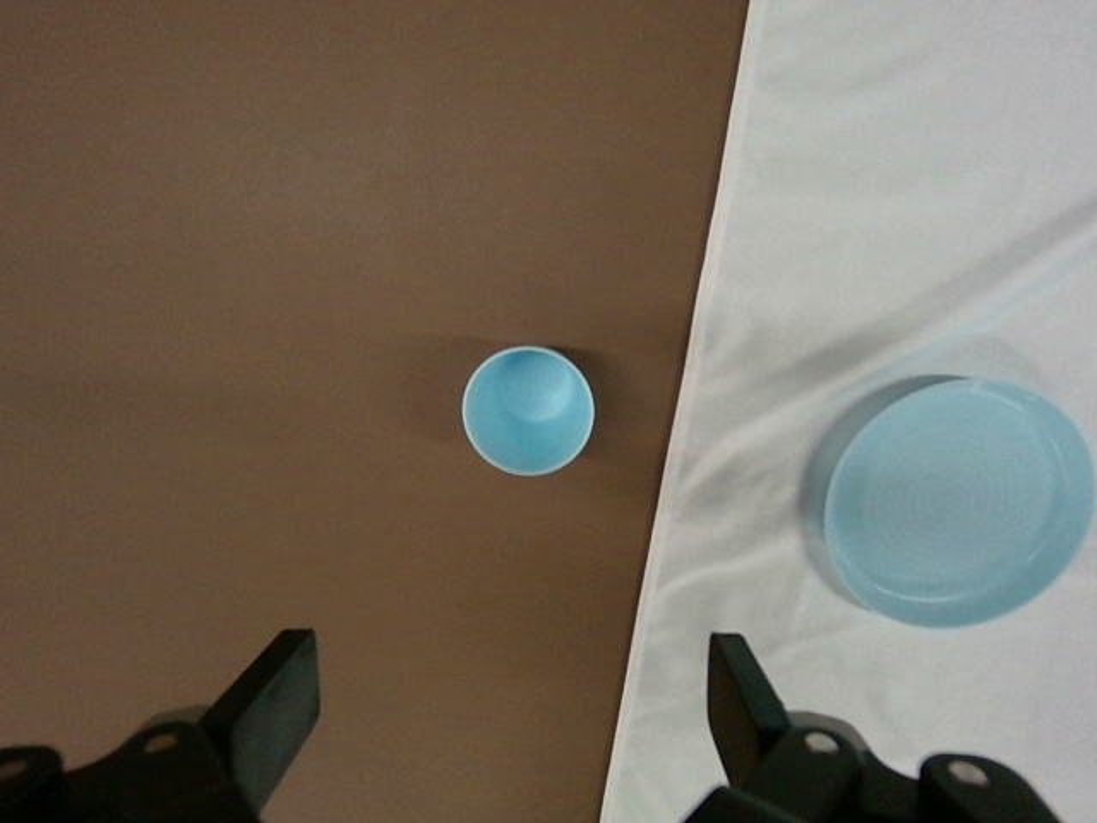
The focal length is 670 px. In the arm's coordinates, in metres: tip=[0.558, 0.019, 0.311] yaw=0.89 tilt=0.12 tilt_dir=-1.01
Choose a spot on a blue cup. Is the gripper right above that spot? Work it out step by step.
Blue cup: pixel (528, 412)
Going straight down, the gripper lands at: (555, 422)
Error right in the picture ≈ -0.019 m
Error up in the picture ≈ 0.006 m
Picture right, in the arm's axes = (cos(yaw), sin(yaw)) = (cos(0.89), sin(0.89)) = (0.629, 0.777)
Picture up, in the arm's axes = (-sin(yaw), cos(yaw)) = (-0.777, 0.629)
Move = error right * picture right + error up * picture up = -0.019 * (0.629, 0.777) + 0.006 * (-0.777, 0.629) = (-0.017, -0.011) m
Goal = tip + move = (0.558, 0.019) + (-0.017, -0.011) = (0.541, 0.008) m
Distance to move = sqrt((-0.017)^2 + (-0.011)^2) = 0.02025 m
Lined up (within 0.02 m)? 0.02025 >= 0.02, so no
